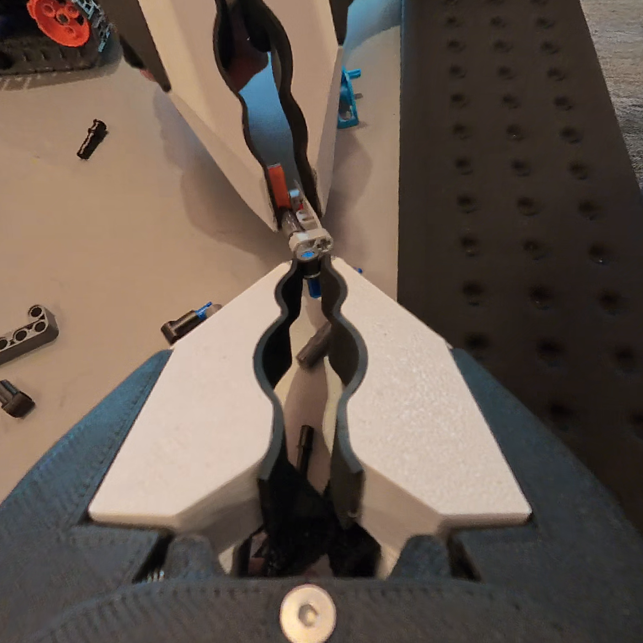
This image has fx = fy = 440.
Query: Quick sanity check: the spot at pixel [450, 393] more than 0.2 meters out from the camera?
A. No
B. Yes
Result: A
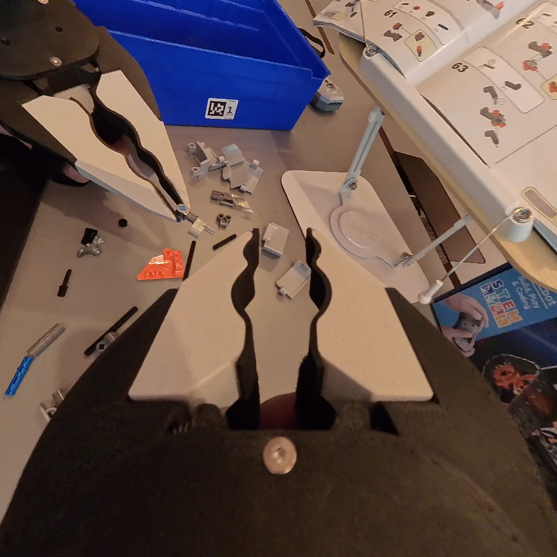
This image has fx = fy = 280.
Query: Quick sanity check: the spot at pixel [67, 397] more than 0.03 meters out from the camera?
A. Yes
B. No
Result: A
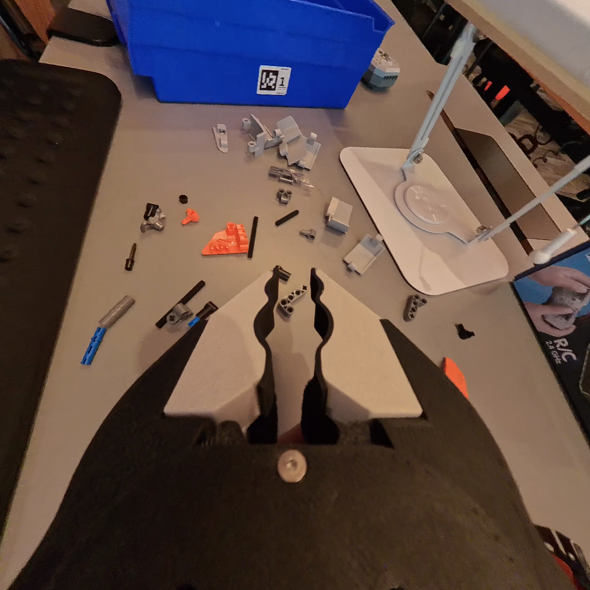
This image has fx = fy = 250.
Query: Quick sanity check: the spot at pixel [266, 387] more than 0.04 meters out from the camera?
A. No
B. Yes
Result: B
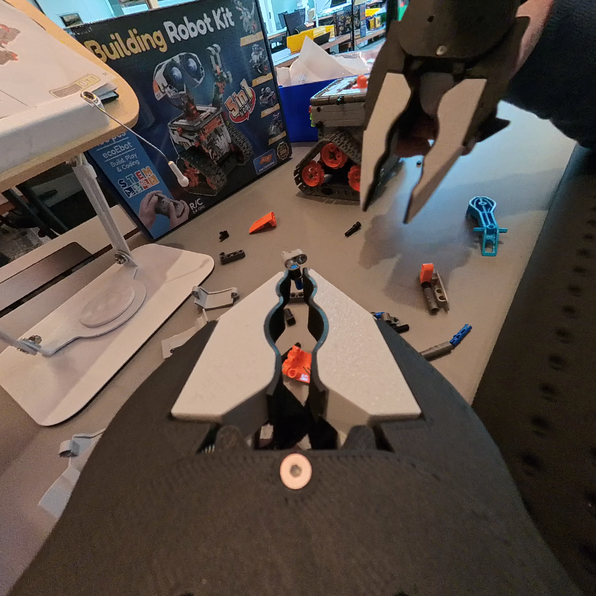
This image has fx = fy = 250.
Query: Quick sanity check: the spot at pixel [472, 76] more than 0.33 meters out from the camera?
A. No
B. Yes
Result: A
